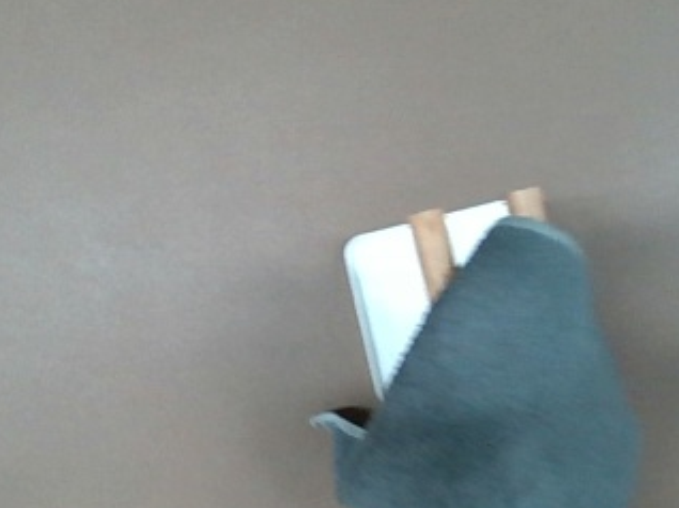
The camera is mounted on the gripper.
The surface at column 472, row 487 sits 31.5 cm from the camera.
As for the surface at column 408, row 415 and the surface at column 33, row 210, the farther away is the surface at column 33, row 210.
The range from the camera to the surface at column 321, row 342 is 45.1 cm.
In the depth comparison of the surface at column 109, row 105 and the surface at column 466, row 487, the closer one is the surface at column 466, row 487.
The range from the camera to the surface at column 662, row 479 is 44.5 cm.
